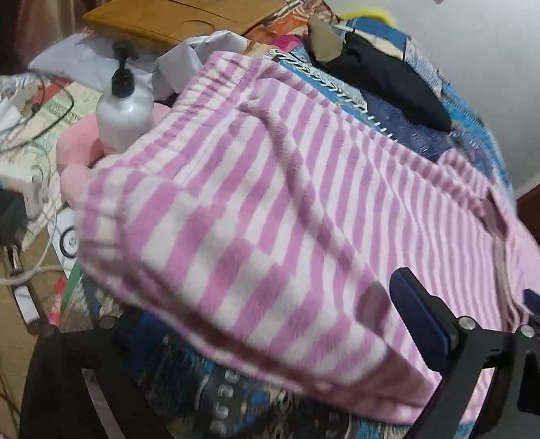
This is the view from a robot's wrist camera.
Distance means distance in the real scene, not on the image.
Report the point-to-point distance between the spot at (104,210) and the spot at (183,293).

44 millimetres

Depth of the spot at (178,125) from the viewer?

112 millimetres

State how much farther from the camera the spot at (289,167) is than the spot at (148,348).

44 millimetres

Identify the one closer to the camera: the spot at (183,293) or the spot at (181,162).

The spot at (183,293)

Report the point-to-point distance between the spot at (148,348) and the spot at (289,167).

107 millimetres

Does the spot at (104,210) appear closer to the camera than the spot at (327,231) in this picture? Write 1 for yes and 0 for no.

1

